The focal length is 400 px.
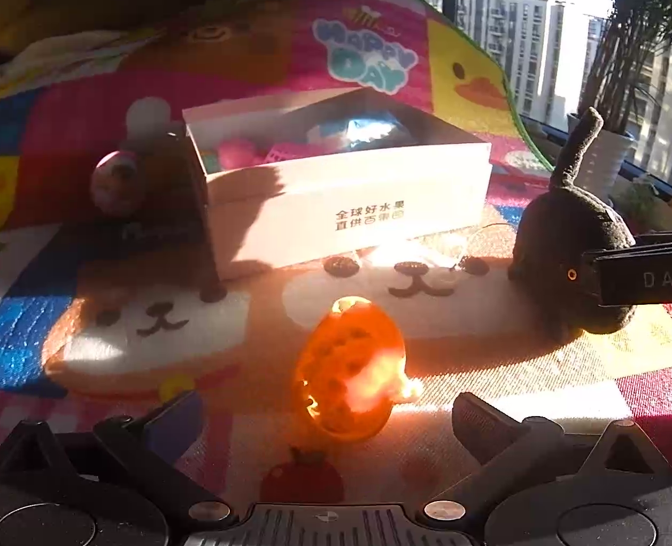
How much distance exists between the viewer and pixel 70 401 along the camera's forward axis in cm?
15.1

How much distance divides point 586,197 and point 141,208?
329 millimetres

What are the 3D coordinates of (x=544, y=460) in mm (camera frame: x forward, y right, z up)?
(74, 47, -41)

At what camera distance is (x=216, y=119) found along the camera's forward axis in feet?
1.134

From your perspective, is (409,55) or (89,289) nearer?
(89,289)

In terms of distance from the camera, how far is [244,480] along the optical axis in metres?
0.131

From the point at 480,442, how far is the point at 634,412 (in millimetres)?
116

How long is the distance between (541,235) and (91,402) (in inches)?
9.38

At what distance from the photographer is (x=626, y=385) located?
0.545ft

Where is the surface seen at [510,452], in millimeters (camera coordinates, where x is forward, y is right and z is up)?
(78, 40, -40)

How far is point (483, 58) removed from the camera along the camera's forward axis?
0.523 metres

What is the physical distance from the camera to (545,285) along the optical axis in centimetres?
18.7

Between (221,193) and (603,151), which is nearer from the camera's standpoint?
(221,193)

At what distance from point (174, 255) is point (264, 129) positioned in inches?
6.95

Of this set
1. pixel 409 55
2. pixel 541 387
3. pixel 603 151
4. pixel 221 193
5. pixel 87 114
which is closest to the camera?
pixel 541 387

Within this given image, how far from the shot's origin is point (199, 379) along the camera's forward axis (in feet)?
0.561

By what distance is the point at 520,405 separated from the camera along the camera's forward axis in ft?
0.528

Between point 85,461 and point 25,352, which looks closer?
point 85,461

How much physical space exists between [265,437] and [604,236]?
0.601 ft

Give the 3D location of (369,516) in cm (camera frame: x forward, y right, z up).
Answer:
(6.0, 0.6, -4.2)

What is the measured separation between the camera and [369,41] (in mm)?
447

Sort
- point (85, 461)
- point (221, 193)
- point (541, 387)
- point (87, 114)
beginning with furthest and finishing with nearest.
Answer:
point (87, 114), point (221, 193), point (541, 387), point (85, 461)

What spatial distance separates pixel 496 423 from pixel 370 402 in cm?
4.5
